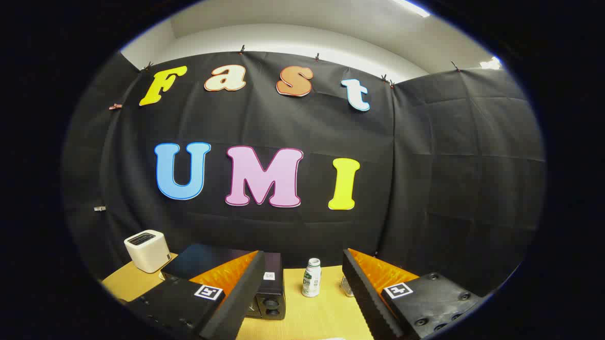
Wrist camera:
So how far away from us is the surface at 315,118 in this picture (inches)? 34.1 in.
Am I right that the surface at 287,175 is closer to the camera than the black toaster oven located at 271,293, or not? No.
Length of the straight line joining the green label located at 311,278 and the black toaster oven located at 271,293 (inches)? 7.9 in.
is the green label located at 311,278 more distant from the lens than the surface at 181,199 No.
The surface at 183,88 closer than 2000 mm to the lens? Yes.
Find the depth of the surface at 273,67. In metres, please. 0.830 m.
